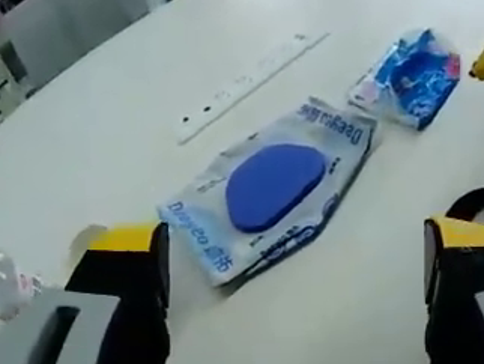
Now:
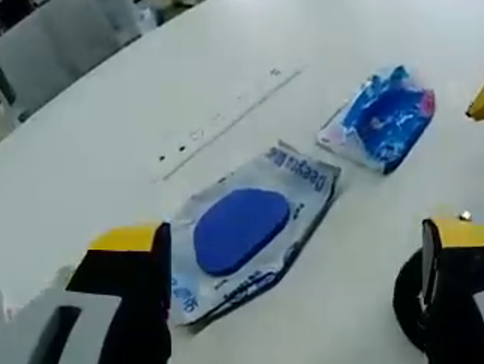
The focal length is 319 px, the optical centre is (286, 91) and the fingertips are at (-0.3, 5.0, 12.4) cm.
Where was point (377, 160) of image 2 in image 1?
[411, 116]
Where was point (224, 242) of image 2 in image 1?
[258, 199]
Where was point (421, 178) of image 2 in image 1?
[452, 137]
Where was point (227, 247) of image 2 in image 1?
[262, 203]
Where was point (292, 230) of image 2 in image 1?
[329, 184]
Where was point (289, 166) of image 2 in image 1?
[323, 121]
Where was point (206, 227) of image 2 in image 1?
[238, 184]
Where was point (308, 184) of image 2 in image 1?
[344, 138]
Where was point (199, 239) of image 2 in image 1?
[231, 196]
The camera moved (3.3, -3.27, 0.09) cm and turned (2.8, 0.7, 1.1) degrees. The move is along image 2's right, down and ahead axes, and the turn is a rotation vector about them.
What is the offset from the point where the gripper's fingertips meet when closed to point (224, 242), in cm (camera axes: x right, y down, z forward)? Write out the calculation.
Same point in image 1: (258, 199)
Lens distortion: too large to triangulate
Depth by eye ≈ 28.2 cm
Right of the camera ≈ -6.0 cm
Down from the camera ≈ 14.7 cm
Offset = (right, down, depth) - fingertips = (-6.0, 14.7, 28.2) - (-0.3, 5.0, 12.4) = (-5.7, 9.7, 15.8) cm
Is that point where the fingertips would close? no
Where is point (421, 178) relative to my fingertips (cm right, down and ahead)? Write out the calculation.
Same point in image 1: (452, 137)
Lens distortion: too large to triangulate
Depth by eye ≈ 29.9 cm
Right of the camera ≈ 13.9 cm
Down from the camera ≈ 8.9 cm
Offset = (right, down, depth) - fingertips = (13.9, 8.9, 29.9) - (-0.3, 5.0, 12.4) = (14.2, 3.9, 17.5) cm
Is that point where the fingertips would close? no
